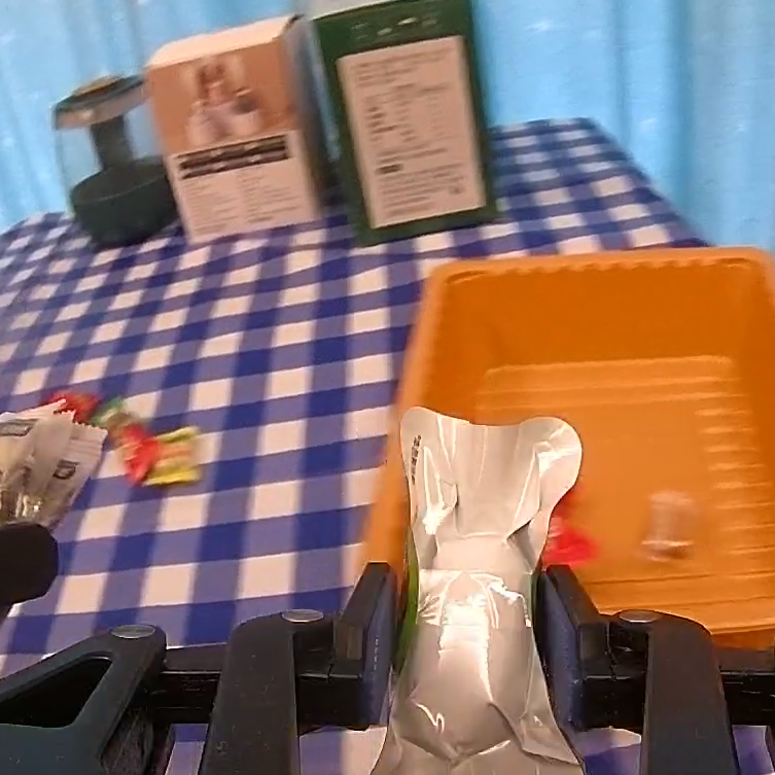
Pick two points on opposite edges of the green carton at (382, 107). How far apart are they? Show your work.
Real size ≈ 12.4 cm
Endpoints: (326, 116), (481, 92)
Size in pixels = √((481 − 326)² + (116 − 92)²) = 157 px
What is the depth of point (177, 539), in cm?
40.9
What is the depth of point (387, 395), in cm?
49.0
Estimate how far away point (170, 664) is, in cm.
8.5
